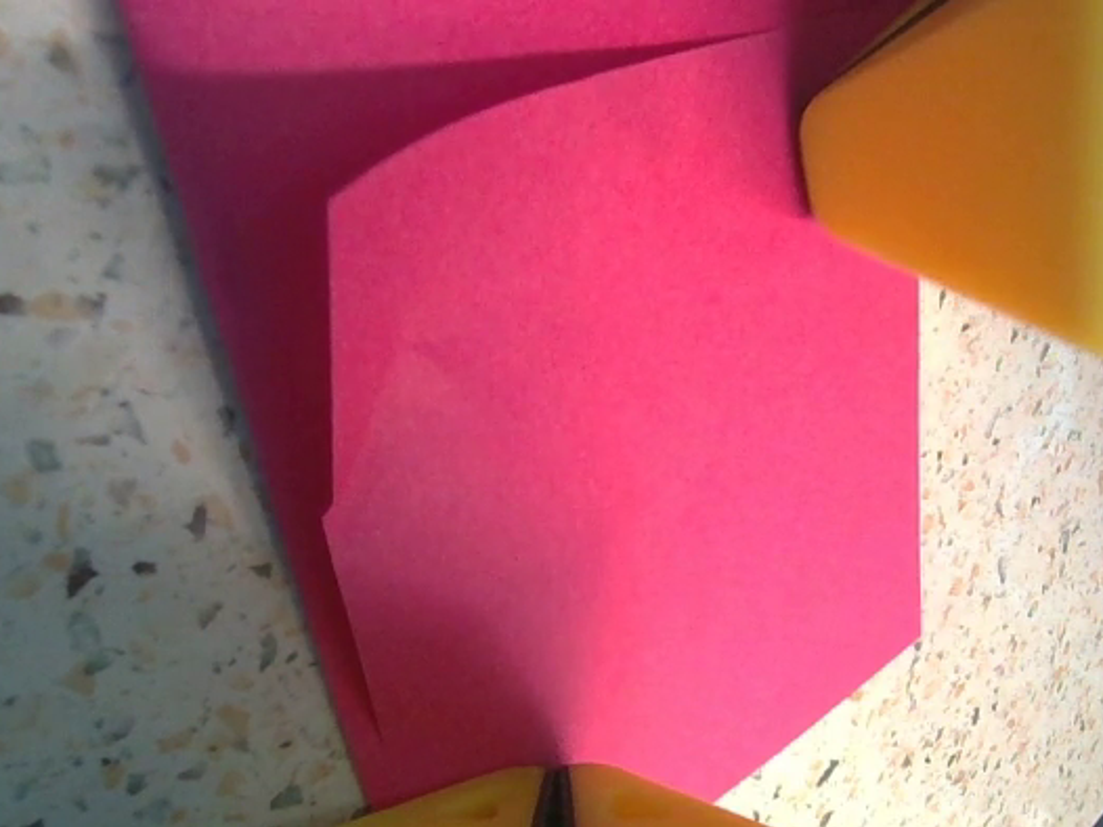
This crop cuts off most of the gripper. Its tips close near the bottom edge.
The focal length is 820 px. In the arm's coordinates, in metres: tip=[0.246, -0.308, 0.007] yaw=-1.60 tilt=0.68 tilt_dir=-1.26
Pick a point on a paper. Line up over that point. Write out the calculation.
Paper: pixel (577, 397)
Where the gripper would land: (545, 799)
Offset right in the picture ≈ 0.004 m
Offset up in the picture ≈ 0.046 m
Picture right, in the arm's axes = (cos(yaw), sin(yaw)) = (cos(-1.60), sin(-1.60)) = (-0.029, -1.000)
Picture up, in the arm's axes = (-sin(yaw), cos(yaw)) = (1.000, -0.029)
Move = offset right × picture right + offset up × picture up = 0.004 × (-0.029, -1.000) + 0.046 × (1.000, -0.029) = (0.046, -0.005) m
Goal = tip + move = (0.246, -0.308) + (0.046, -0.005) = (0.292, -0.313) m
Distance to move = √(0.046² + (-0.005)²) = 0.046 m
Lined up already (within 0.02 m)? 0.046 ≥ 0.02, so no
